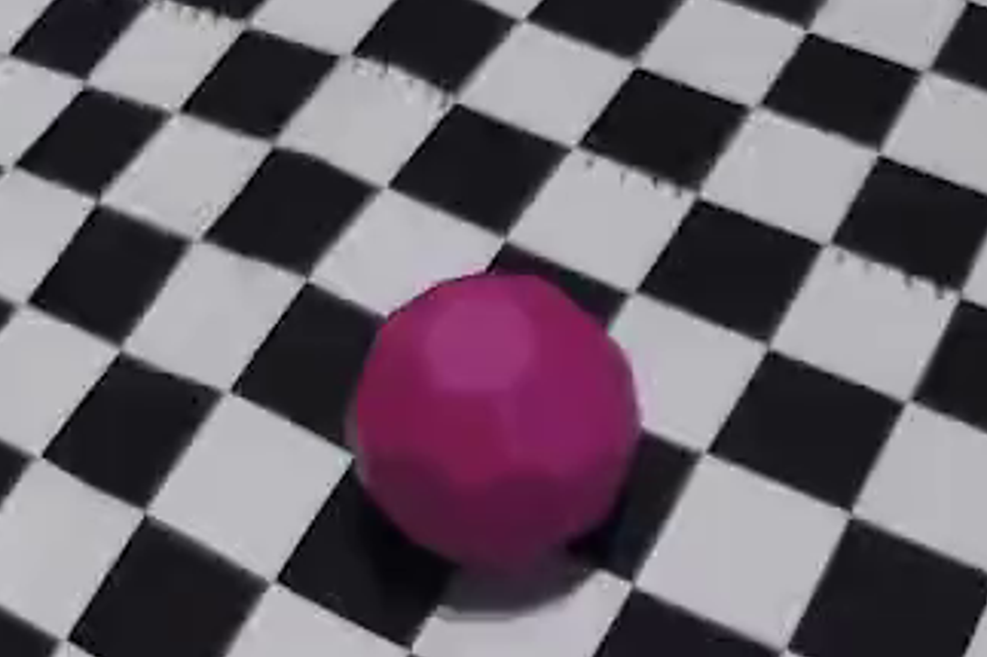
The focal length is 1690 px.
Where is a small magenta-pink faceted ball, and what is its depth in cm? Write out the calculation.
Position in the image: (496, 429)
Opposite edges: (403, 307), (582, 531)
Size in the image = √((582 - 403)² + (531 - 307)²) = 287 px
Actual size ≈ 3.3 cm
Distance = focal length × actual size / size in the image = 1690 × 3.3 / 287 = 19.4 cm
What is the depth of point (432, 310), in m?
0.185
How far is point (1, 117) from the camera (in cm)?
24.1
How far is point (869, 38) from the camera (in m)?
0.253
